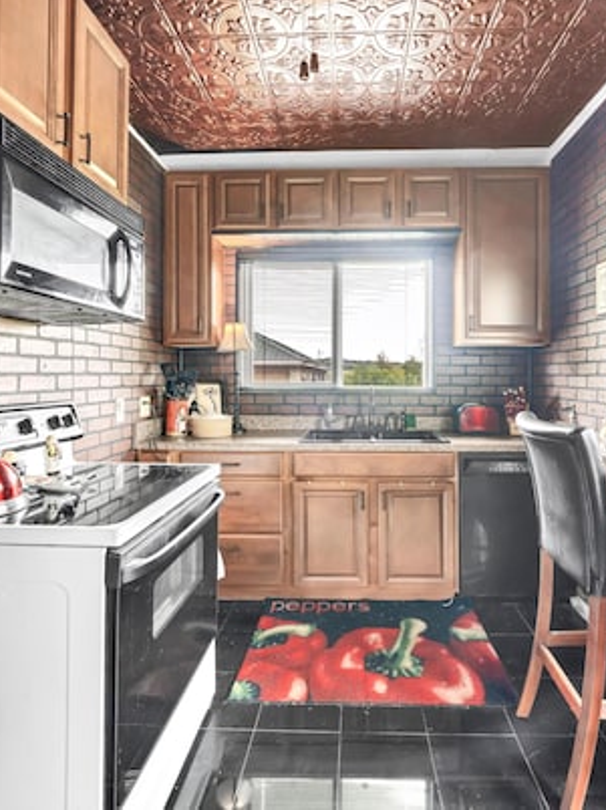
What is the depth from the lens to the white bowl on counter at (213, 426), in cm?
316.4
